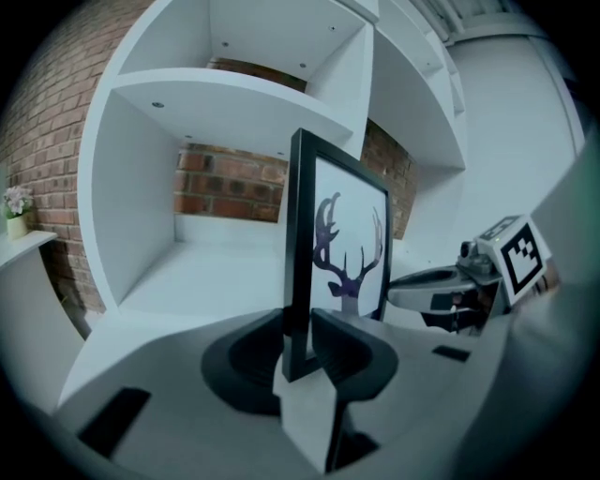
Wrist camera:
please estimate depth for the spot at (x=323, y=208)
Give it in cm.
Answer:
10.6
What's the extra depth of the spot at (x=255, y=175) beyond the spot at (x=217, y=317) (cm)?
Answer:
23.9
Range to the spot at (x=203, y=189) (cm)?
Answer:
34.0
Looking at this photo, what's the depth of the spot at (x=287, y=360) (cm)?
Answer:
9.7
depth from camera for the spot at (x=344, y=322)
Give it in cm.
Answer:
7.5
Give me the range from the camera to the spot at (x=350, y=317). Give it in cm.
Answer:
8.1
